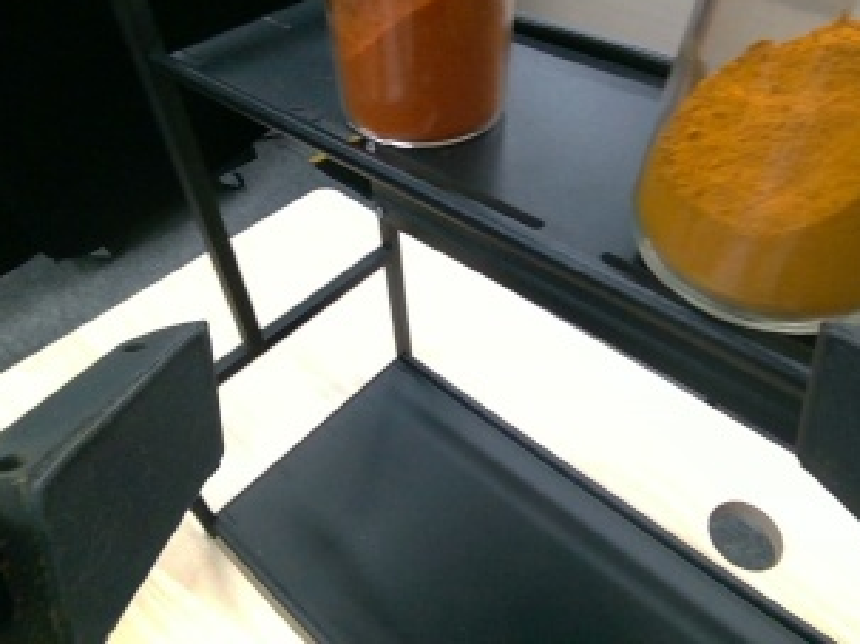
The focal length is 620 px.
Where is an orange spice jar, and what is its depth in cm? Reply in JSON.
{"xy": [816, 163], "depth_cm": 11.2}
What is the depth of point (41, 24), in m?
1.078
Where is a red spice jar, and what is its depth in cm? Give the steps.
Position in the image: (421, 49)
Opposite edges: (336, 55), (506, 55)
Size in pixels = 506 − 336 = 170 px
Actual size ≈ 5.5 cm
Depth = focal length × actual size / size in pixels = 620 × 5.5 / 170 = 20.1 cm
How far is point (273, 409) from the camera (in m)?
0.468
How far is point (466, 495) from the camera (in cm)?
41.2
